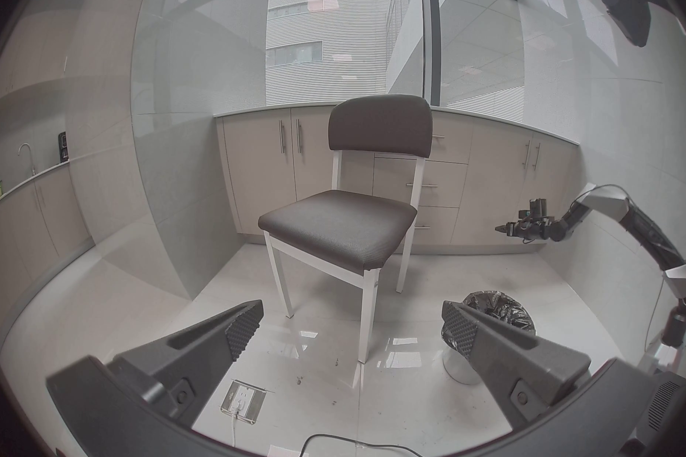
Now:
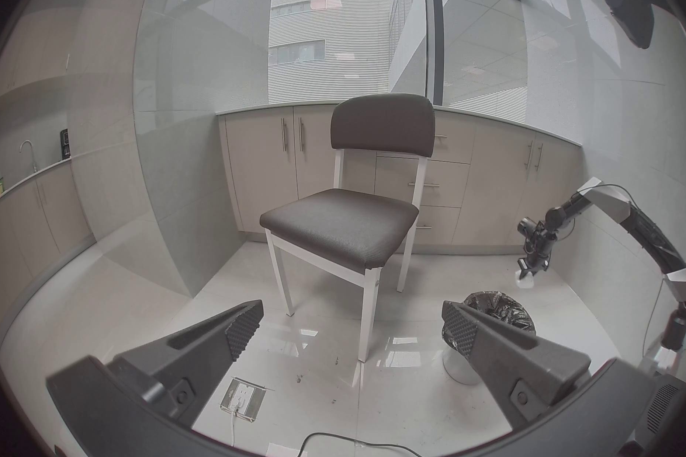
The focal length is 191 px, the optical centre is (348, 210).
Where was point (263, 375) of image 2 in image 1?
[263, 377]
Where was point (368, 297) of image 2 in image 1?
[367, 298]
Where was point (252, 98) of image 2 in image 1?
[249, 100]
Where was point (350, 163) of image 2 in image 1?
[348, 165]
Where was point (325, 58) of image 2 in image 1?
[323, 59]
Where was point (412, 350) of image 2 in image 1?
[413, 350]
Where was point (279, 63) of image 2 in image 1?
[276, 65]
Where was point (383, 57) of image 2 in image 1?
[381, 58]
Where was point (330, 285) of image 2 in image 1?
[329, 287]
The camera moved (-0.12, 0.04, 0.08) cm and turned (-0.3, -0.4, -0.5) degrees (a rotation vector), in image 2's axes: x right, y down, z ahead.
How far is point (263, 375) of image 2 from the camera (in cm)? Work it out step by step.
In image 1: (263, 377)
Lens distortion: too large to triangulate
Depth by eye ≈ 45.5 cm
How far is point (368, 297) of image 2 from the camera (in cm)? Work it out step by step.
In image 1: (367, 298)
Lens distortion: small
Corrected for the turn = (367, 298) rotated by (0.3, 0.4, 0.5) degrees = (368, 297)
Disparity in x = 368 - 368 = 0 px, too small to triangulate
Depth by eye ≈ 40.5 cm
